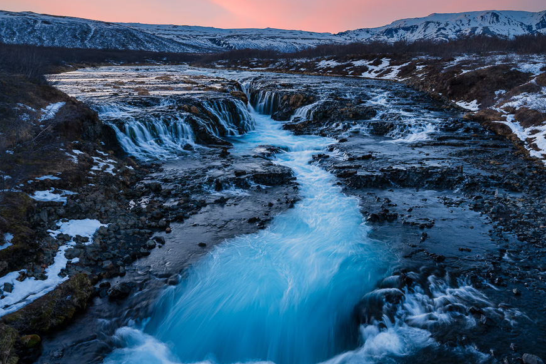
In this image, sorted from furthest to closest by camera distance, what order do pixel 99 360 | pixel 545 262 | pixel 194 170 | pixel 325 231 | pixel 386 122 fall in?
1. pixel 386 122
2. pixel 194 170
3. pixel 325 231
4. pixel 545 262
5. pixel 99 360

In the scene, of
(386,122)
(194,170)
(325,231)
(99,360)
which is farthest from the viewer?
(386,122)

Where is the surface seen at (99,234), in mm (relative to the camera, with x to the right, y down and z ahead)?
(-4594, 1363, 8752)

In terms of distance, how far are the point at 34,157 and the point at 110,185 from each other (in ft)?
8.37

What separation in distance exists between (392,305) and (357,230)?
3.15 meters

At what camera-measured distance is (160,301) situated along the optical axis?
7346 mm

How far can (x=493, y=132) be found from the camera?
19.1 metres

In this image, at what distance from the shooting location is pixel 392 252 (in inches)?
341

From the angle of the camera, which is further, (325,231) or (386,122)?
(386,122)

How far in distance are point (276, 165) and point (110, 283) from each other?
9.15m

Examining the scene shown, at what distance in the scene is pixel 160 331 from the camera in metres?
6.92

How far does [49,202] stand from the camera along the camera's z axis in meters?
9.17

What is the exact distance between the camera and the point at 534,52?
1658 inches

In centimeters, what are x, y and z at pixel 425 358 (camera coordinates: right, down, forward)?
(266, 307, 586)

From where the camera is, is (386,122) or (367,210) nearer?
(367,210)

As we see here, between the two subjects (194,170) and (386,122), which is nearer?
(194,170)

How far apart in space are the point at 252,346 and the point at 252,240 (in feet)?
10.3

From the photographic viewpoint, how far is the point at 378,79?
46778 millimetres

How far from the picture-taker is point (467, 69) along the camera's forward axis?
33.6 meters

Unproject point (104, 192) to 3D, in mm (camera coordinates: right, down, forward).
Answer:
(-5487, 312, 10722)

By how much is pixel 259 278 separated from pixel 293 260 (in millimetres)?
1162

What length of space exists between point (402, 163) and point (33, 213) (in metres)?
13.4

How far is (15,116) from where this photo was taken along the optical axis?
39.3ft
